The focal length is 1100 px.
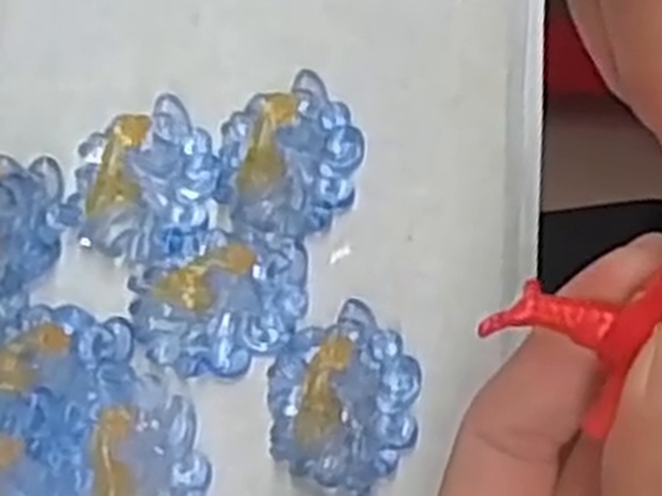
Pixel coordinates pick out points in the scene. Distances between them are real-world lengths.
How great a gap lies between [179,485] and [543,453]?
0.266ft

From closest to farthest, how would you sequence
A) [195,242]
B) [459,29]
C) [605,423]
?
[605,423] → [195,242] → [459,29]

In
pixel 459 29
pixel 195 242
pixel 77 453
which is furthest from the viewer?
pixel 459 29

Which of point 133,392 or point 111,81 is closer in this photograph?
point 133,392

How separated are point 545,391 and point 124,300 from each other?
0.334 ft

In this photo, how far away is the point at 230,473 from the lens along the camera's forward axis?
0.223 meters

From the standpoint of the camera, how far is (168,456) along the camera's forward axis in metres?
0.222

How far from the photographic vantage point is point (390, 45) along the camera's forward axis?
10.38 inches

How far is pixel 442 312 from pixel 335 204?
3.4 cm

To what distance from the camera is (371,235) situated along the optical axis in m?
0.244

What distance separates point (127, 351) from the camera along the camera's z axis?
22.9 centimetres

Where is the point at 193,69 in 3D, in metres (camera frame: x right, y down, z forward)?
(-0.031, -0.041, 0.261)

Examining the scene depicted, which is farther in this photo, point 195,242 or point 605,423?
point 195,242

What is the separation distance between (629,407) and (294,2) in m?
0.153

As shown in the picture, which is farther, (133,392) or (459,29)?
(459,29)

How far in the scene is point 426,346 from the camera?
0.233 m

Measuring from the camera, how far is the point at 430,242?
24.3cm

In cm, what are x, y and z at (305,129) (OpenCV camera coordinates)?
(-0.6, -2.6, 25.1)

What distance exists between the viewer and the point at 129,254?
0.781ft

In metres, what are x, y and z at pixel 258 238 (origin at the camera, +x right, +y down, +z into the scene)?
(-0.015, -0.002, 0.239)

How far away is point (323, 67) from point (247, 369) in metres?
0.076

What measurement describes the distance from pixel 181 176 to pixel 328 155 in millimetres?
33

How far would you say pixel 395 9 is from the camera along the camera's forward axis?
267 millimetres
